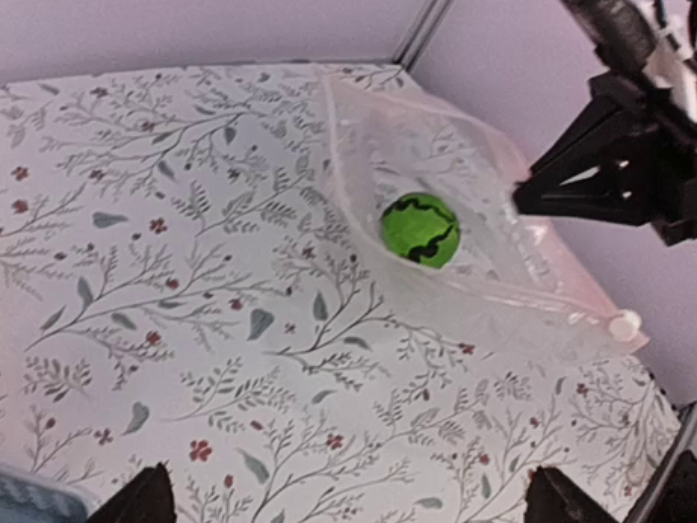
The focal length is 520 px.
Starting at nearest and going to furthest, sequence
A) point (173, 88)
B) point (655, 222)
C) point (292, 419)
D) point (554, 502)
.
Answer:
1. point (554, 502)
2. point (655, 222)
3. point (292, 419)
4. point (173, 88)

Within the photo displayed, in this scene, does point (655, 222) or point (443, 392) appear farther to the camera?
point (443, 392)

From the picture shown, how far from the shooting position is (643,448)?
1.691 ft

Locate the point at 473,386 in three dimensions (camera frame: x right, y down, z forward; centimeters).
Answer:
(11.9, 11.9, 47.3)

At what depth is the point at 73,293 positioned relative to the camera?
36.1cm

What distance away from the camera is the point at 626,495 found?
464 mm

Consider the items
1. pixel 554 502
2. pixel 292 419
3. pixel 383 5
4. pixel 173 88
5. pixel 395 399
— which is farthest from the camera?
pixel 383 5

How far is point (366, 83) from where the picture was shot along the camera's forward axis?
0.722 metres

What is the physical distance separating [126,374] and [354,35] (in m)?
0.605

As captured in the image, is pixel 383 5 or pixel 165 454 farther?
pixel 383 5

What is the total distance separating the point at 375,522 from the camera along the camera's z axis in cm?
35.6

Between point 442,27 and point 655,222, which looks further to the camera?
point 442,27

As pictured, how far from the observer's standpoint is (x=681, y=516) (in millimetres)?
434

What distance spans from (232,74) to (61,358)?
0.416 m

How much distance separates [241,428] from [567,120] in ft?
1.970

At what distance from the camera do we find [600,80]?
264 millimetres

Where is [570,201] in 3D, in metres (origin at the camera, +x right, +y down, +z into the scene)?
(0.123, -0.032, 0.266)

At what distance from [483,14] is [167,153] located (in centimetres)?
53.6

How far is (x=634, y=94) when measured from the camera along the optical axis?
0.789 ft

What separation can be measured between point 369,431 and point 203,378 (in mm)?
138

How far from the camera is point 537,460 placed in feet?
1.472

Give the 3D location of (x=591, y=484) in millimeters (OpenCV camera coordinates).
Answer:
(248, 230, 455)

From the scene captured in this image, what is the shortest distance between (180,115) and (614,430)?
1.968ft
